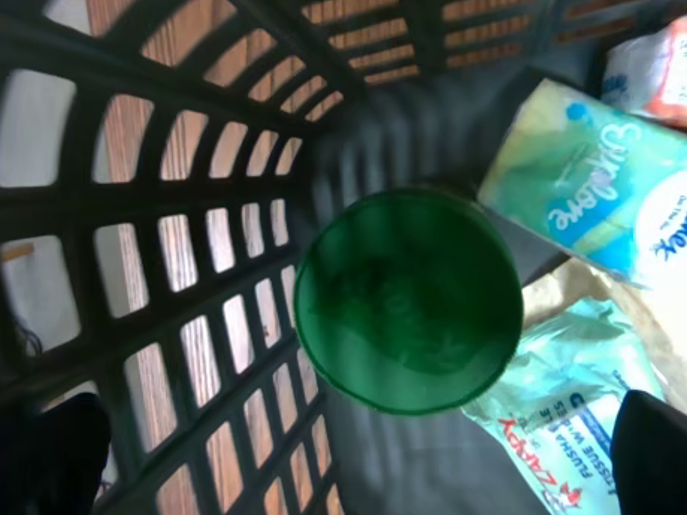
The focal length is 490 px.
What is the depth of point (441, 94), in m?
0.20
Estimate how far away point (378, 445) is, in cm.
23.7
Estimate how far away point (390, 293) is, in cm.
13.8
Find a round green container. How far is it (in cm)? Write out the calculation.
Location: (408, 294)
Opposite edges: (300, 339), (513, 268)
Size in pixels = √((513 − 300)² + (339 − 268)²) = 225 px
Actual size ≈ 6.4 cm
Distance = focal length × actual size / size in pixels = 490 × 6.4 / 225 = 13.9 cm
